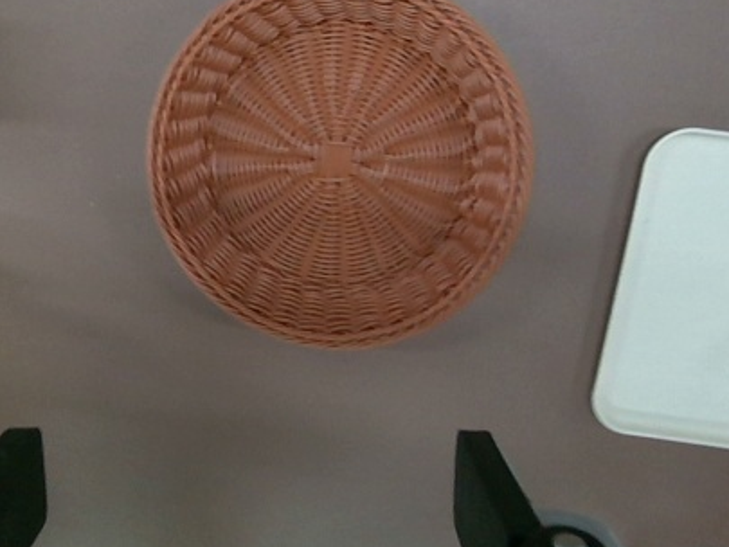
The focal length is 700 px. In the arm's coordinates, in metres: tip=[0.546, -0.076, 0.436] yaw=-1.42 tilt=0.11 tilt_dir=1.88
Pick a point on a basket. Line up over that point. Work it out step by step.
Basket: pixel (339, 153)
Going straight down, the gripper lands at: (345, 186)
Gap right in the image ≈ -0.005 m
Gap up in the image ≈ 0.027 m
Image right, in the arm's axes = (cos(yaw), sin(yaw)) = (cos(-1.42), sin(-1.42)) = (0.150, -0.989)
Image up, in the arm's axes = (-sin(yaw), cos(yaw)) = (0.989, 0.150)
Move = gap right × image right + gap up × image up = -0.005 × (0.150, -0.989) + 0.027 × (0.989, 0.150) = (0.026, 0.009) m
New position = tip + move = (0.546, -0.076) + (0.026, 0.009) = (0.572, -0.067) m
Distance to move = √(0.026² + 0.009²) = 0.028 m
Lined up to begin with (within 0.02 m)? 0.028 ≥ 0.02, so no
